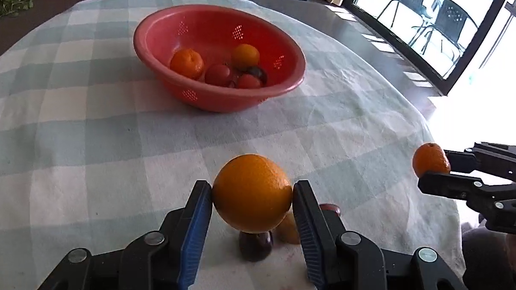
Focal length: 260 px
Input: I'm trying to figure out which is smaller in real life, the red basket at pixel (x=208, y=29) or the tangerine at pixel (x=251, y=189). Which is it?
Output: The tangerine.
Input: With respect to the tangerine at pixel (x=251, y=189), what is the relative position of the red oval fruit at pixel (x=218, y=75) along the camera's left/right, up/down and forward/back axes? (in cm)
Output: Left by 3.7cm, up by 8.1cm and forward by 18.4cm.
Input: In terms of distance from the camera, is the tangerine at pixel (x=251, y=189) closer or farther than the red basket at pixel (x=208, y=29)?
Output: Closer.
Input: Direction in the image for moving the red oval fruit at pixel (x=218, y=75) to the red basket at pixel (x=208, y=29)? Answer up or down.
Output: Up.
